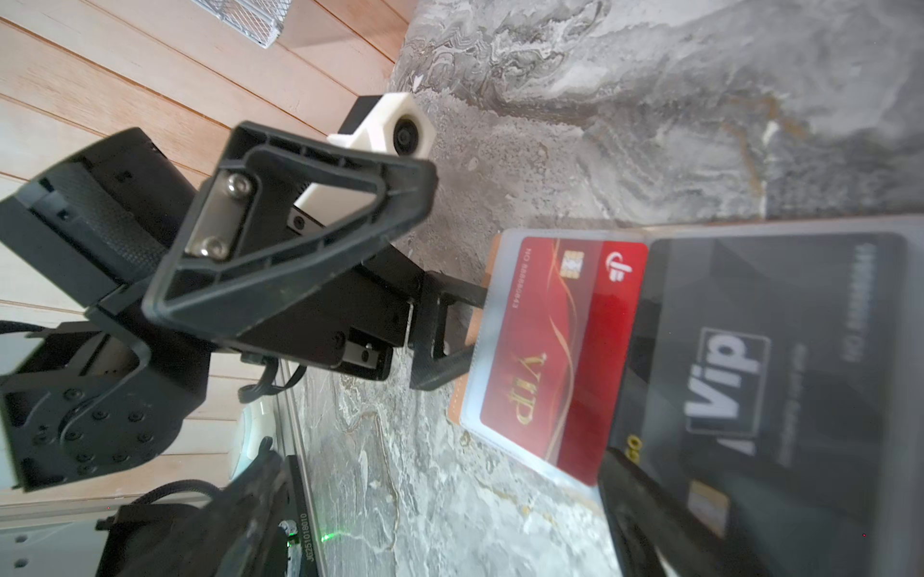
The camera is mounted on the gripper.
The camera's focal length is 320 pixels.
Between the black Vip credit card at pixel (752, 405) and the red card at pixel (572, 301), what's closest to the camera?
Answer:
black Vip credit card
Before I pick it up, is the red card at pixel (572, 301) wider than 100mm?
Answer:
No.
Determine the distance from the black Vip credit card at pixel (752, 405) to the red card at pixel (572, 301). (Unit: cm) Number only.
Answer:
6
